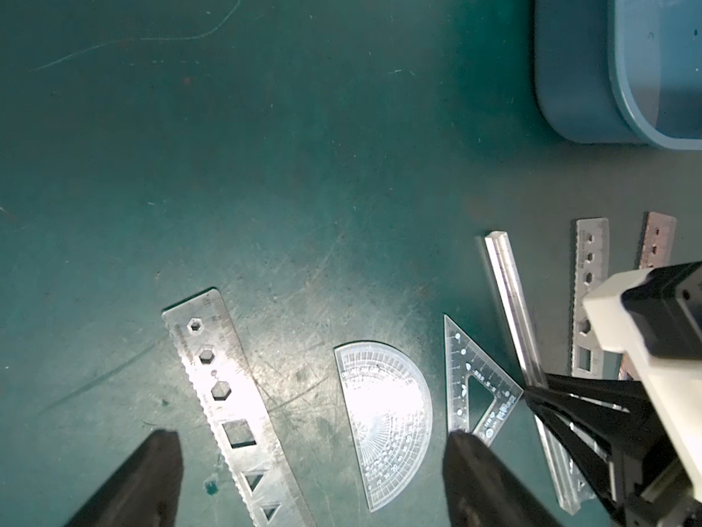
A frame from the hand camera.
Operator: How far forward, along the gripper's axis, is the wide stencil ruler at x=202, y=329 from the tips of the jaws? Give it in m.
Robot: 0.103 m or so.
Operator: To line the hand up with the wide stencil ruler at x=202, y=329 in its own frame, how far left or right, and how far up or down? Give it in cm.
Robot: The gripper should go 6.0 cm to the left and 4.7 cm down.
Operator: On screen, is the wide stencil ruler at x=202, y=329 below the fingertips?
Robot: No.
